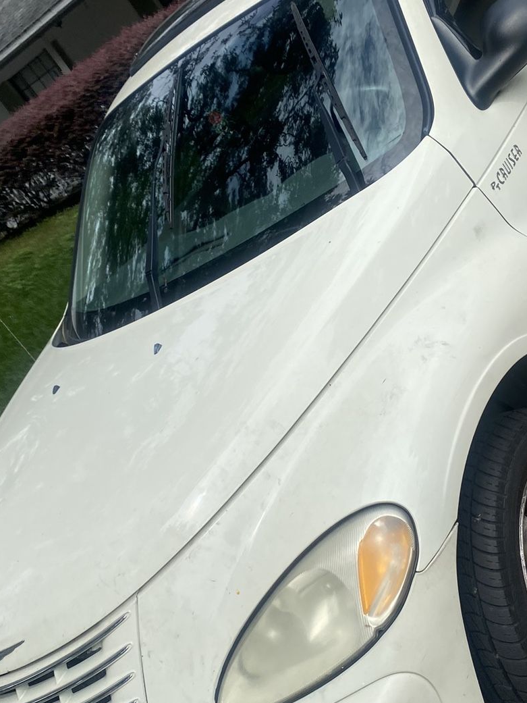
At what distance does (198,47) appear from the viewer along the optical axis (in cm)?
347

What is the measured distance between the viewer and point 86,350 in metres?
3.20

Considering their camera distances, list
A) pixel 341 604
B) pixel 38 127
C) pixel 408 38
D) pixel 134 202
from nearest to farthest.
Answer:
1. pixel 341 604
2. pixel 408 38
3. pixel 134 202
4. pixel 38 127

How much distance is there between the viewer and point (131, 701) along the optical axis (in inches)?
87.0

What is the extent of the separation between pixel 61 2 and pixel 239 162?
595 inches

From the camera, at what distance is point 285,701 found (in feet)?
6.77

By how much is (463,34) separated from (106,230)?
137 centimetres

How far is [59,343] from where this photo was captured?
351cm

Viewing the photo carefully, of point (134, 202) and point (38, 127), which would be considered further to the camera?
point (38, 127)

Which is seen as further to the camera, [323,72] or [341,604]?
[323,72]

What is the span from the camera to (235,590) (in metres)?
2.16

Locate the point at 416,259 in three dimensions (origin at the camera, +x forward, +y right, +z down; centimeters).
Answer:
(249, 38, -23)

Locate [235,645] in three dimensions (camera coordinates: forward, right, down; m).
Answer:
(2.13, -0.06, 0.62)

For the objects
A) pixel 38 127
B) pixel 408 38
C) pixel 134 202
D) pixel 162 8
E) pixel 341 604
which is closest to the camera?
pixel 341 604

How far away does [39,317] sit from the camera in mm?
8763

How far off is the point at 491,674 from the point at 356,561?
425 millimetres

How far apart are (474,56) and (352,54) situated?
37 cm

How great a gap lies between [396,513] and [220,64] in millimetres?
1798

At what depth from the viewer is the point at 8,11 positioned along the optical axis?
1845cm

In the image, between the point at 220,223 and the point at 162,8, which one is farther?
the point at 162,8

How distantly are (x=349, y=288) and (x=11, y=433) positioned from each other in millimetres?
1322

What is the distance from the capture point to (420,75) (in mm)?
2762

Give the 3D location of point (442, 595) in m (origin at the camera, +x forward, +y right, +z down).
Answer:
(2.13, 0.38, 0.52)
